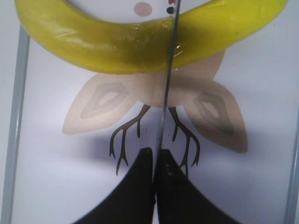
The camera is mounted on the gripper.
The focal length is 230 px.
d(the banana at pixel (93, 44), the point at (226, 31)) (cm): 8
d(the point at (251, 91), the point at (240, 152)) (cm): 5
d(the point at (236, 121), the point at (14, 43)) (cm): 17
